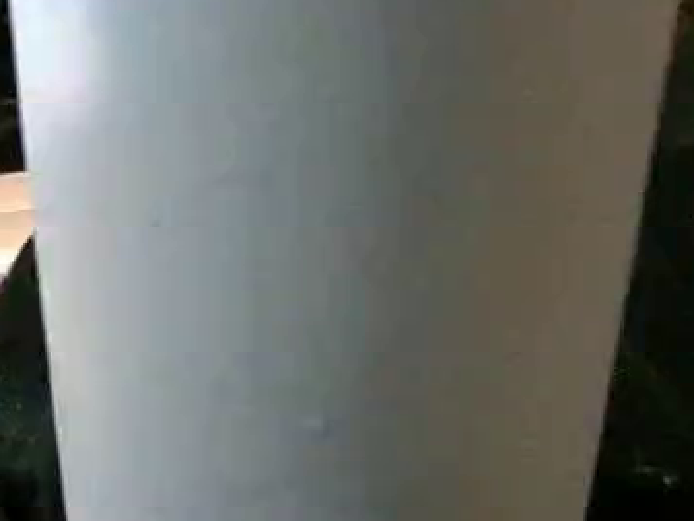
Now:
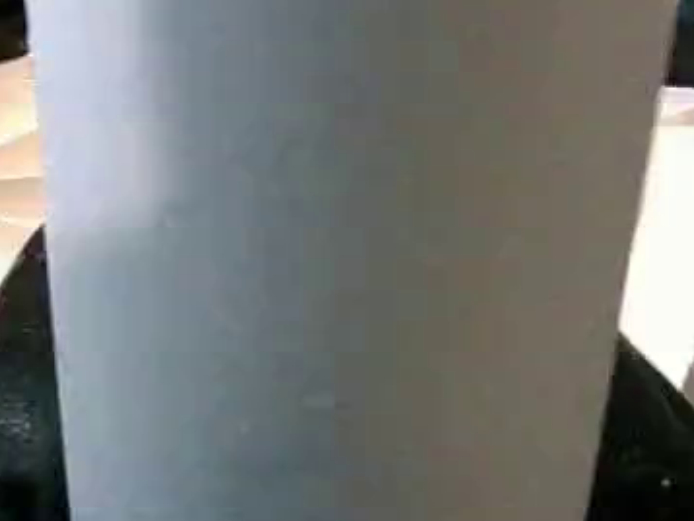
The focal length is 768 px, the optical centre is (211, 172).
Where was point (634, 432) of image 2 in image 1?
on the gripper
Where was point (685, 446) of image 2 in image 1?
on the gripper
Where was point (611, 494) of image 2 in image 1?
on the gripper
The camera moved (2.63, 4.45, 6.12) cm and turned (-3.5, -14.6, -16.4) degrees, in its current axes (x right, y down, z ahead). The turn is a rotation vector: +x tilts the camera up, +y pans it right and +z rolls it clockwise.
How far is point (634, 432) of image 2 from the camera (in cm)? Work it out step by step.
Match in image 1: it moves with the camera, so can't triangulate
Depth ≈ 6.9 cm
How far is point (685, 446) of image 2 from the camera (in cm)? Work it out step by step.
Match in image 1: it moves with the camera, so can't triangulate
Depth ≈ 6.8 cm
